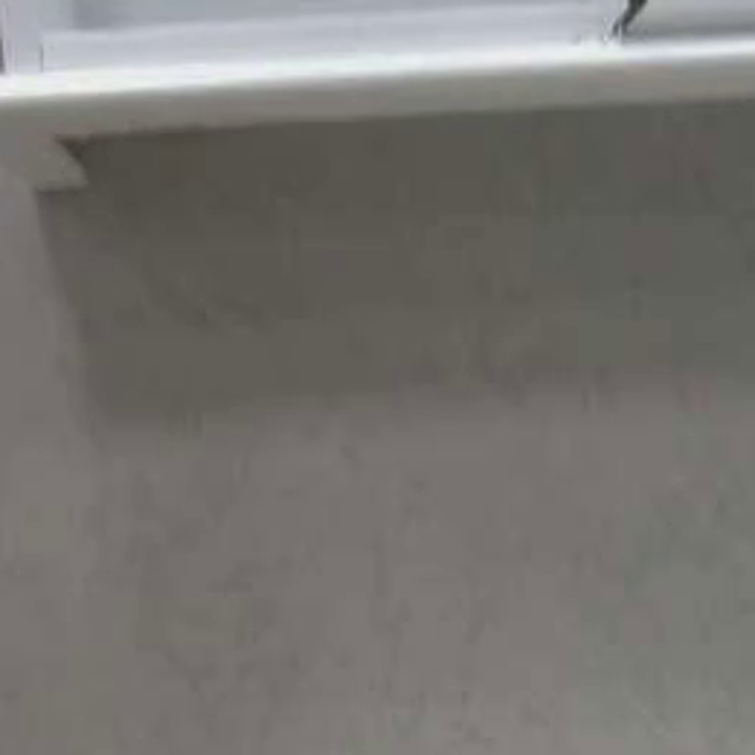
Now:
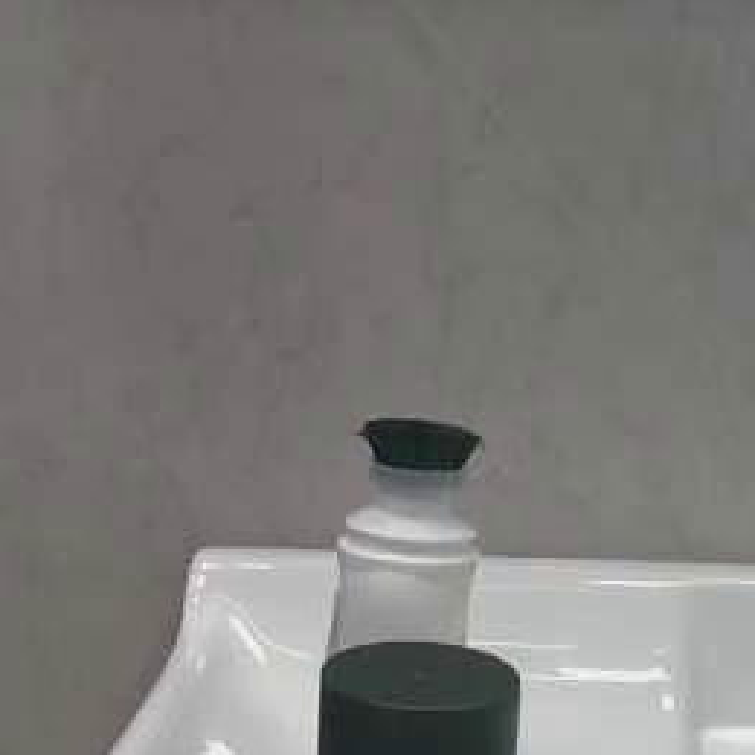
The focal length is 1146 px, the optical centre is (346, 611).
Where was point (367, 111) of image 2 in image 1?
[319, 508]
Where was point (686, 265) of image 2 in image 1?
[567, 597]
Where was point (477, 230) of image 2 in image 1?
[409, 585]
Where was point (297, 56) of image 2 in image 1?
[265, 475]
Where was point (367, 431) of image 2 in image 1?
out of view
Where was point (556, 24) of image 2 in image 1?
[451, 439]
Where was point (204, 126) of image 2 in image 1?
[200, 527]
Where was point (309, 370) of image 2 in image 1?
[291, 695]
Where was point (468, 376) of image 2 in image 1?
[413, 690]
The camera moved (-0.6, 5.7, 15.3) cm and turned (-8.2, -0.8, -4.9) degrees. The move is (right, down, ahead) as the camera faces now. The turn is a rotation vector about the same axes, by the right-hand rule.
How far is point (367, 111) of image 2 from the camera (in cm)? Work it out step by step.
Same point in image 1: (319, 508)
Lens distortion: small
Corrected for the turn = (319, 508) rotated by (8.2, 0.8, 4.9) degrees = (351, 338)
Shift in y = 338 - 111 = 227 px
Pixels from centre = 338 - 611 = -273 px
Depth = (focal length * move down - pixels from centre * move ahead) / shift = (1146 * 5.7 - (-273) * 15.3) / 227 = (6532.2 - (-4176.9)) / 227 = 10709.1 / 227 = 47.2 cm
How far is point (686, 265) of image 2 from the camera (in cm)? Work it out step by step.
Same point in image 1: (567, 597)
Lens distortion: small
Corrected for the turn = (567, 597) rotated by (8.2, 0.8, 4.9) degrees = (594, 451)
Shift in y = 451 - 265 = 186 px
Pixels from centre = 451 - 611 = -160 px
Depth = (focal length * move down - pixels from centre * move ahead) / shift = (1146 * 5.7 - (-160) * 15.3) / 186 = (6532.2 - (-2448)) / 186 = 8980.2 / 186 = 48.3 cm
